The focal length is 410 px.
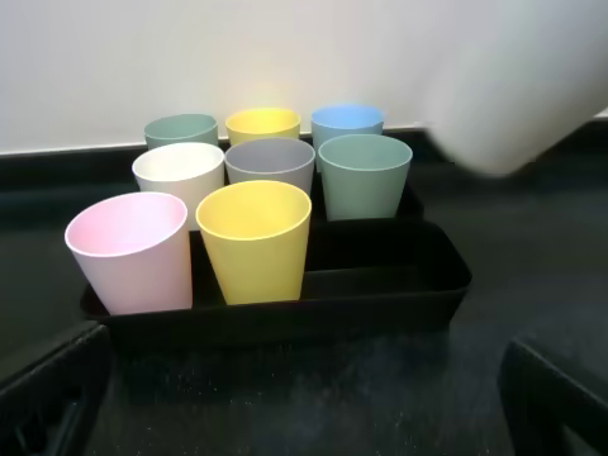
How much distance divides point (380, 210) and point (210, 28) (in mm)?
260

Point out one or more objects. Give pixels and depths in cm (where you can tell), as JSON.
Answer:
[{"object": "mint cup", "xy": [181, 131]}, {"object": "blue cup", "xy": [346, 119]}, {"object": "pink cup", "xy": [131, 247]}, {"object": "white cup", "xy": [179, 171]}, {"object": "tray", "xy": [305, 302], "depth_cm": 25.7}, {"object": "sage cup", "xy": [365, 171], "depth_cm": 31.6}]

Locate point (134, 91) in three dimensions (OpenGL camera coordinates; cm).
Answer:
(-18.6, 14.9, -44.0)

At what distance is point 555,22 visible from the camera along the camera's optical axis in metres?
0.155

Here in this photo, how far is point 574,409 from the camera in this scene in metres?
0.073

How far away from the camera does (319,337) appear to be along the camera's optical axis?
0.915 ft

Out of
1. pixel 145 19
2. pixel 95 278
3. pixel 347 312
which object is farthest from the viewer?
pixel 145 19

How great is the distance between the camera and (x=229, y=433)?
8.92 inches

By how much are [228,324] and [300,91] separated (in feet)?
0.973

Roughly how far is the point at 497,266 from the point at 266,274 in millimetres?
209

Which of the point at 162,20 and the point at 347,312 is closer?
the point at 347,312

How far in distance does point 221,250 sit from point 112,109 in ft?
0.980

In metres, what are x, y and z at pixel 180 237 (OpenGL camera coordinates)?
(-0.077, -0.006, -0.251)

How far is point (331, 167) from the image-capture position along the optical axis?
0.324 meters

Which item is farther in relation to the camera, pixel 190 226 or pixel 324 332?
pixel 190 226

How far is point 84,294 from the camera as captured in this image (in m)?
0.257

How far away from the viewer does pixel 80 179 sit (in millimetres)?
473

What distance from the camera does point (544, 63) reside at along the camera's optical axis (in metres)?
0.161
